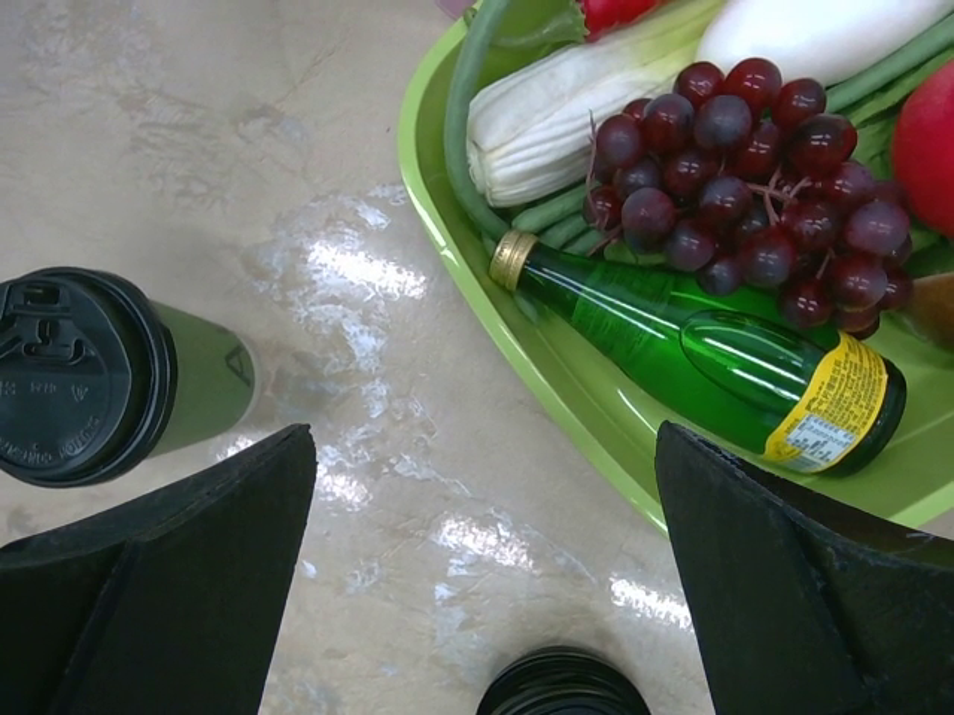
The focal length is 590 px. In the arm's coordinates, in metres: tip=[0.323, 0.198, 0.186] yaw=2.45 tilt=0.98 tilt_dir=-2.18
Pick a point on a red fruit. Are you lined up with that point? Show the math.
Red fruit: pixel (921, 152)
Spot straight below the gripper: (524, 431)
Offset right in the image ≈ 0.159 m
Offset up in the image ≈ 0.107 m
Image right, in the arm's axes = (cos(yaw), sin(yaw)) = (cos(2.45), sin(2.45)) = (-0.770, 0.638)
Image up, in the arm's axes = (-sin(yaw), cos(yaw)) = (-0.638, -0.770)
Move = offset right × image right + offset up × image up = 0.159 × (-0.770, 0.638) + 0.107 × (-0.638, -0.770) = (-0.191, 0.019) m
Goal = tip + move = (0.323, 0.198) + (-0.191, 0.019) = (0.132, 0.217) m
Length of the move = √((-0.191)² + 0.019²) = 0.192 m
Lined up (within 0.02 m)? 0.192 ≥ 0.02, so no
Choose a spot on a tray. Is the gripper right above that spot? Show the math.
Tray: pixel (617, 447)
Spot straight below the gripper: (524, 431)
Offset right in the image ≈ 0.043 m
Offset up in the image ≈ -0.007 m
Image right, in the arm's axes = (cos(yaw), sin(yaw)) = (cos(2.45), sin(2.45)) = (-0.770, 0.638)
Image up, in the arm's axes = (-sin(yaw), cos(yaw)) = (-0.638, -0.770)
Move = offset right × image right + offset up × image up = 0.043 × (-0.770, 0.638) + (-0.007) × (-0.638, -0.770) = (-0.029, 0.033) m
Goal = tip + move = (0.323, 0.198) + (-0.029, 0.033) = (0.294, 0.231) m
Length of the move = √((-0.029)² + 0.033²) = 0.044 m
Lined up (within 0.02 m)? 0.044 ≥ 0.02, so no
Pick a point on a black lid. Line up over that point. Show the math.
Black lid: pixel (87, 353)
Spot straight below the gripper: (524, 431)
Offset right in the image ≈ -0.162 m
Offset up in the image ≈ 0.031 m
Image right, in the arm's axes = (cos(yaw), sin(yaw)) = (cos(2.45), sin(2.45)) = (-0.770, 0.638)
Image up, in the arm's axes = (-sin(yaw), cos(yaw)) = (-0.638, -0.770)
Move = offset right × image right + offset up × image up = -0.162 × (-0.770, 0.638) + 0.031 × (-0.638, -0.770) = (0.105, -0.127) m
Goal = tip + move = (0.323, 0.198) + (0.105, -0.127) = (0.428, 0.071) m
Length of the move = √(0.105² + (-0.127)²) = 0.165 m
Lined up already (within 0.02 m)? 0.165 ≥ 0.02, so no
